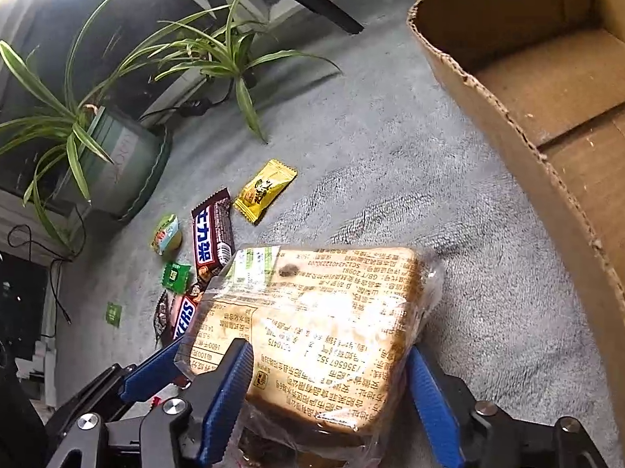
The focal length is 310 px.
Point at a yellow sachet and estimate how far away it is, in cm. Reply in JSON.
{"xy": [261, 190], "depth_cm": 21.3}
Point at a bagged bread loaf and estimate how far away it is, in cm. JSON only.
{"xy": [331, 320], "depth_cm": 12.3}
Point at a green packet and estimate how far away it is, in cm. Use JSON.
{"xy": [177, 275], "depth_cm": 24.5}
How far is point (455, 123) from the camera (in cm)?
15.8
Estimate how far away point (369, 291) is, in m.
0.12
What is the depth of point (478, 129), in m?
0.15
